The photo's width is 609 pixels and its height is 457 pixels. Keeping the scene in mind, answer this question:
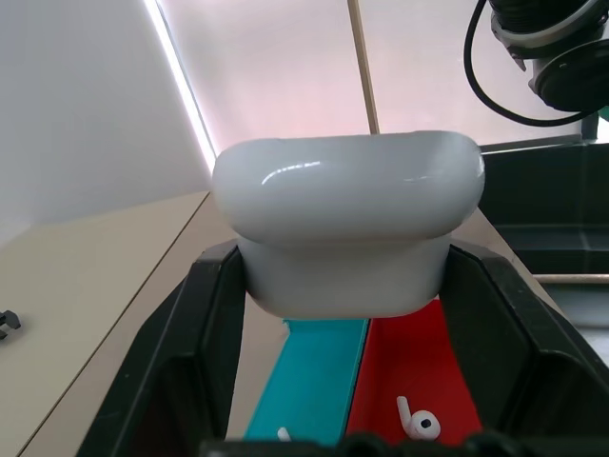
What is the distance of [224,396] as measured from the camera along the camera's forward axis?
2.86 inches

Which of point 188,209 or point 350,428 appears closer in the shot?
point 350,428

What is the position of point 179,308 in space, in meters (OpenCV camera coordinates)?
(-0.023, 0.015, 0.069)

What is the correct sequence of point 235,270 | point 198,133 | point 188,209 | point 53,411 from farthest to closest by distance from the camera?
1. point 198,133
2. point 188,209
3. point 53,411
4. point 235,270

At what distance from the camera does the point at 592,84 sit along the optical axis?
0.824 ft

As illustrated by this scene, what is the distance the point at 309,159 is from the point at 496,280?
0.043 m

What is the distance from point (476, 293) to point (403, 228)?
0.070 ft

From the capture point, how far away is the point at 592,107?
26.3 cm

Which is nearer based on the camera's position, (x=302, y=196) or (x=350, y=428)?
(x=302, y=196)

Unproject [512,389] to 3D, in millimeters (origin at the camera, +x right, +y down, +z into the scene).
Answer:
(36, 28, 65)

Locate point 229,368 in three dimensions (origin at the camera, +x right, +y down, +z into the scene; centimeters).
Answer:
(-1.5, 2.9, 7.8)

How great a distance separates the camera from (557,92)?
26.1 cm

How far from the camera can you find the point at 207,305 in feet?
0.229

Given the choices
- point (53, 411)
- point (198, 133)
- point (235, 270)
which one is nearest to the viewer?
point (235, 270)

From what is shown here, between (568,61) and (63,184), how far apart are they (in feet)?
3.052

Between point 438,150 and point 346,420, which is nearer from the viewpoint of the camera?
point 438,150

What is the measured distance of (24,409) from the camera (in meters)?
0.295

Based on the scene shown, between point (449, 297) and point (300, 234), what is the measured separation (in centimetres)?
4.2

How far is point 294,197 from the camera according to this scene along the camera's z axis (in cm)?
7.1

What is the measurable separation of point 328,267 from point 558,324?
0.149ft

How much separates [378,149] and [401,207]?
1.2cm

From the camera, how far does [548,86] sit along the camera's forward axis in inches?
10.27

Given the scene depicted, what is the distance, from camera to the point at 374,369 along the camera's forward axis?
23.5 cm
